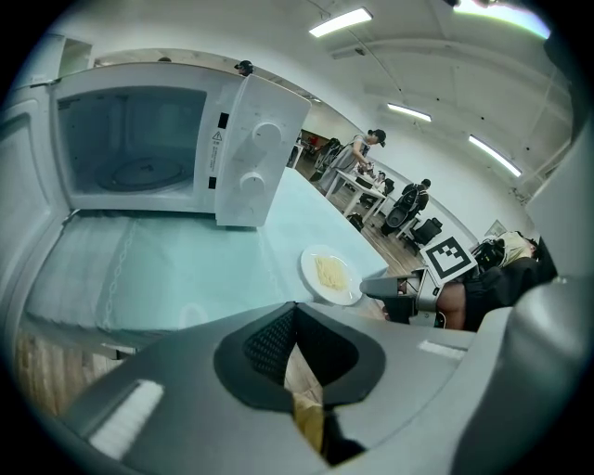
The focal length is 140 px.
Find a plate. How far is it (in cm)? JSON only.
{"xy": [349, 296], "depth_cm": 25.1}
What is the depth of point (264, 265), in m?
0.239
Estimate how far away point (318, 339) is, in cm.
7.4
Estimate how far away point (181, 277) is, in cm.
15.8
